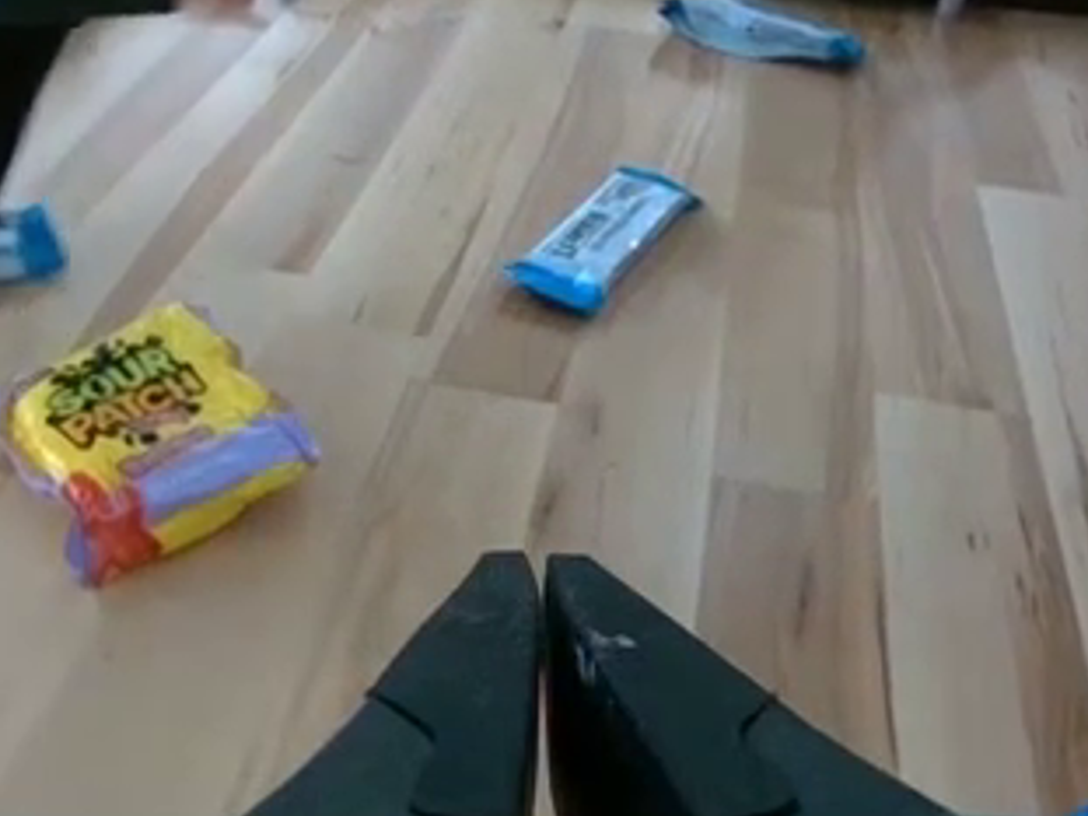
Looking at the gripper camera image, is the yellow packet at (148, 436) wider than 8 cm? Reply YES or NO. NO
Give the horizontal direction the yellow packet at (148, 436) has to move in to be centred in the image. Right
